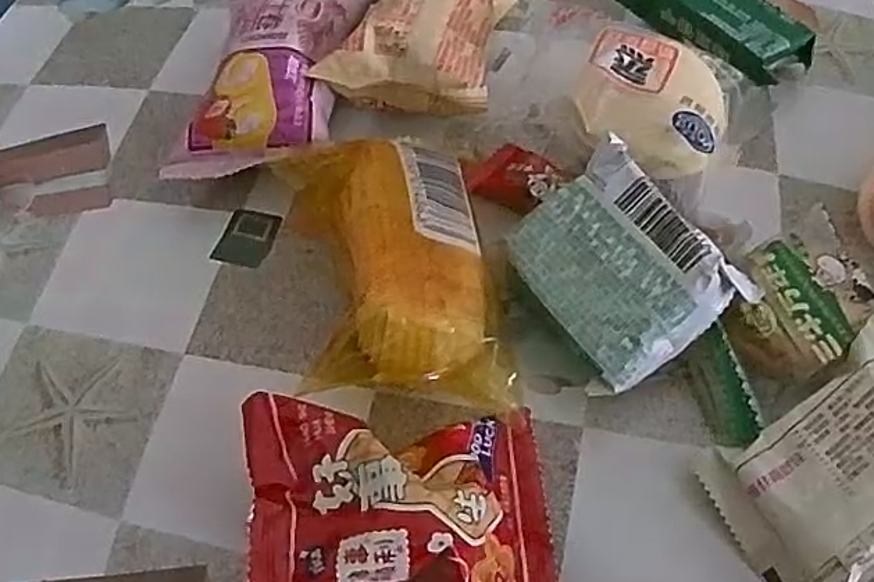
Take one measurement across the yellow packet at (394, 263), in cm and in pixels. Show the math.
True size ≈ 7.9 cm
Opposite edges: (378, 139), (410, 388)
Size in pixels = √((410 - 378)² + (388 - 139)²) = 251 px
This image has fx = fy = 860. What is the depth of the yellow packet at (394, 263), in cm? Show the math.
Distance = focal length × true size / size in pixels = 860 × 7.9 / 251 = 27.1 cm
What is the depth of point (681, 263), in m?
0.239
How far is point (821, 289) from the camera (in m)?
0.253
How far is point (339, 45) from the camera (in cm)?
32.6
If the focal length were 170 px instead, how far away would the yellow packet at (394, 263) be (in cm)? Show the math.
Distance = focal length × true size / size in pixels = 170 × 7.9 / 251 = 5.4 cm
